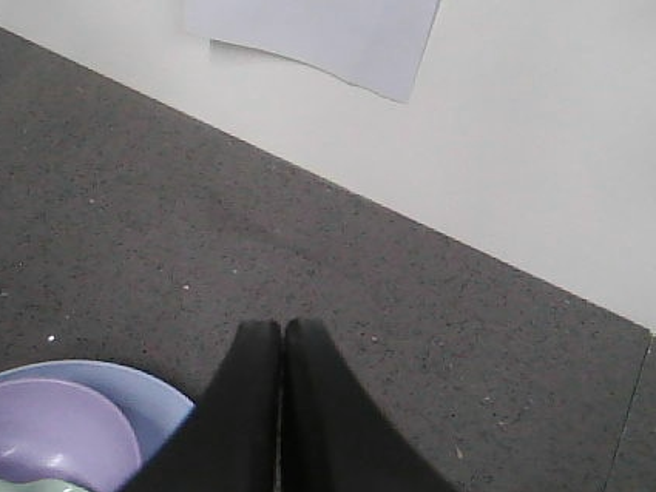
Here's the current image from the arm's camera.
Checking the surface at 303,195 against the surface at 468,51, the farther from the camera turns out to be the surface at 303,195.
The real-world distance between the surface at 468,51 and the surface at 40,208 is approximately 37.1 centimetres.
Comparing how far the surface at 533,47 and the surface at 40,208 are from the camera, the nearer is the surface at 533,47.
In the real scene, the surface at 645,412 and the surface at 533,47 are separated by 27.4 centimetres, point to point.
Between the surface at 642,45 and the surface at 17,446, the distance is 46.6 centimetres.
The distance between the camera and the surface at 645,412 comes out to 57.8 centimetres.
